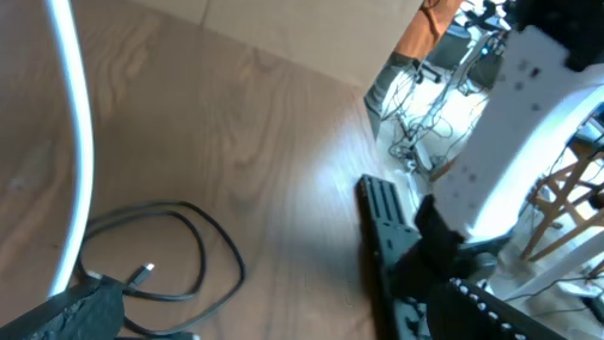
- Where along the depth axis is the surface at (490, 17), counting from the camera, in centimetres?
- about 223.4 centimetres
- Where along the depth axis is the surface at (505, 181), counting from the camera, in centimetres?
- about 31.7 centimetres
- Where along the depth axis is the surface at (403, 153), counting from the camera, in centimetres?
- about 272.6 centimetres
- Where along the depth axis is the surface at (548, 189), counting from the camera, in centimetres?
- about 231.0 centimetres
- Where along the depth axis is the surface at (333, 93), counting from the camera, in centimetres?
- about 85.4 centimetres
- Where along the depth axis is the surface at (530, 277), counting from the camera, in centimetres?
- about 218.0 centimetres
